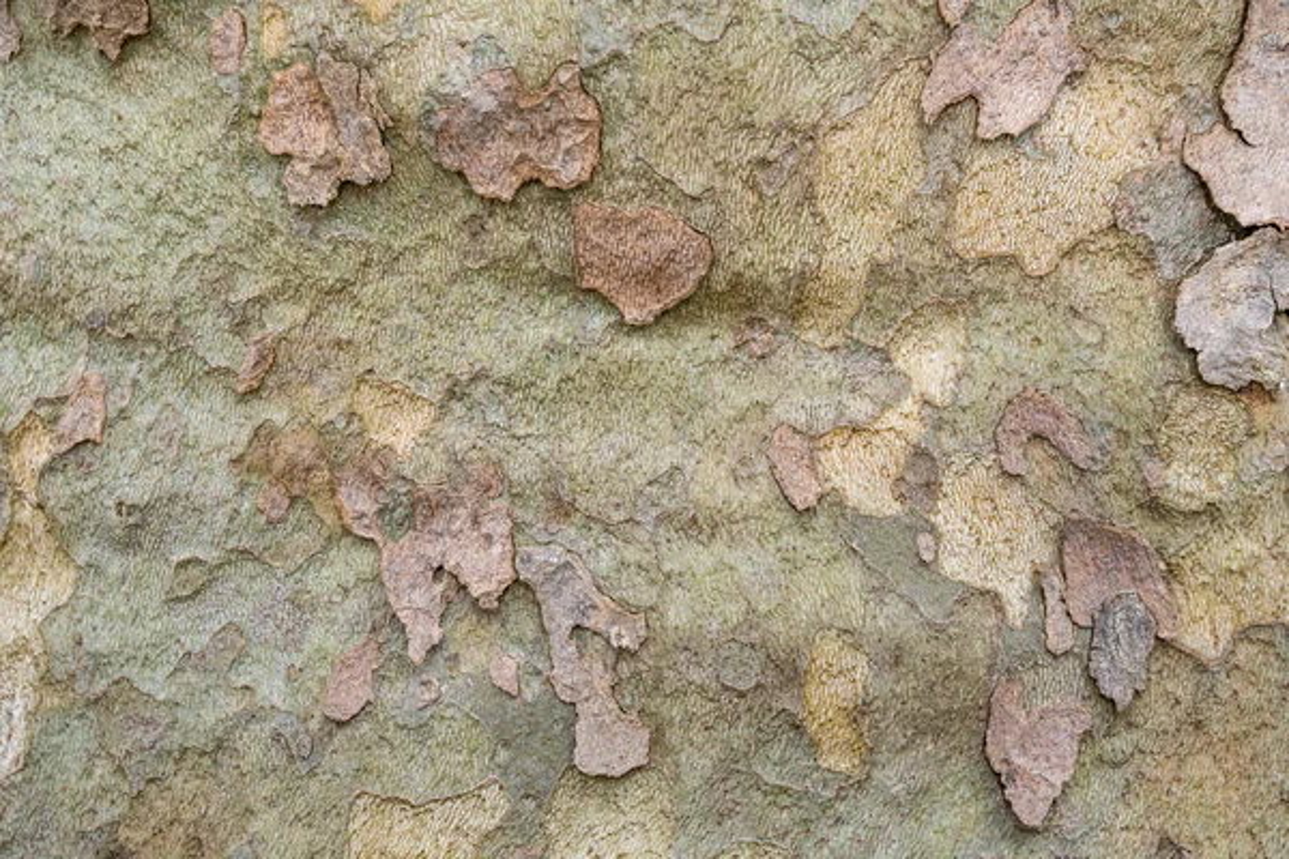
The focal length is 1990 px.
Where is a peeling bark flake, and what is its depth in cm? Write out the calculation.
Location: (581, 668)
Edge pixels: (553, 546), (621, 774)
Span in pixels = sqrt((621 - 553)**2 + (774 - 546)**2) = 238 px
Physical span ~ 6.8 cm
Depth = focal length * physical span / span in pixels = 1990 * 6.8 / 238 = 56.9 cm
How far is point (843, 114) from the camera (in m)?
0.573
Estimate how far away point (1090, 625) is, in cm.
57.1
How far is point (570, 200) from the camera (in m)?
0.577
